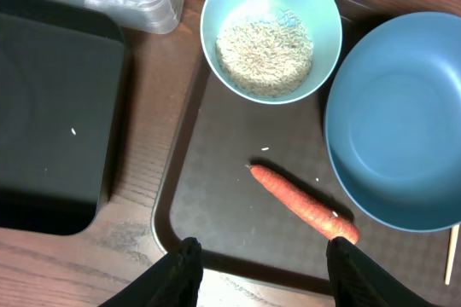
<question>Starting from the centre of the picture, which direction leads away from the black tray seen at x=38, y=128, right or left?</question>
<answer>right</answer>
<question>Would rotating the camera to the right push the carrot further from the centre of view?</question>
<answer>no</answer>
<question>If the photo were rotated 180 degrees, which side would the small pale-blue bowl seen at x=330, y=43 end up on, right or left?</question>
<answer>left</answer>
